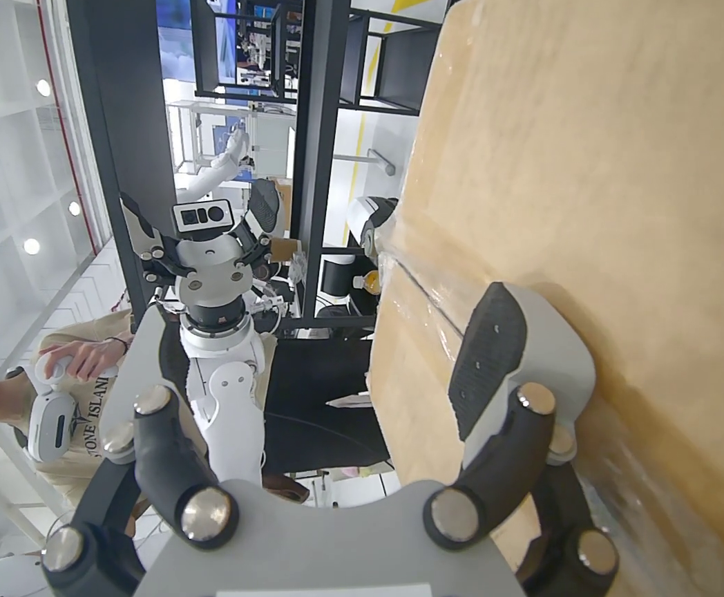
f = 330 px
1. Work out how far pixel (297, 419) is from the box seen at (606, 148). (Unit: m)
0.808
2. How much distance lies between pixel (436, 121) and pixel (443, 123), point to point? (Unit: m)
0.004
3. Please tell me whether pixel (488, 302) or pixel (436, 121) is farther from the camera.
pixel (436, 121)
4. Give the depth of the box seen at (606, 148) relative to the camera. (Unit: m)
0.080
